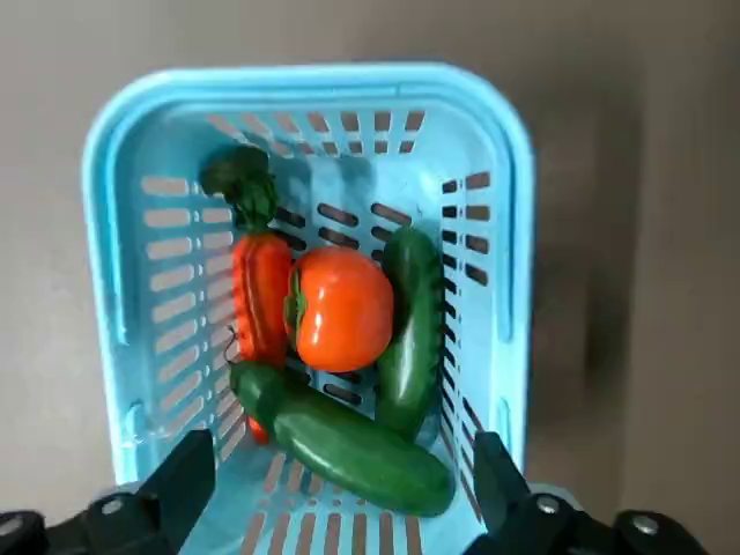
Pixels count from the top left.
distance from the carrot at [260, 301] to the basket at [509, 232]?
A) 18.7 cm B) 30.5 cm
A) 18.7 cm

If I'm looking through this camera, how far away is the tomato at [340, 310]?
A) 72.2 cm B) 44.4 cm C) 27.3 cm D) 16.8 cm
C) 27.3 cm

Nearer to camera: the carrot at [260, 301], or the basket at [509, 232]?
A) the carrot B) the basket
B) the basket

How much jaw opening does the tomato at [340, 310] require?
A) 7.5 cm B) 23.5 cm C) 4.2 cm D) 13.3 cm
A) 7.5 cm

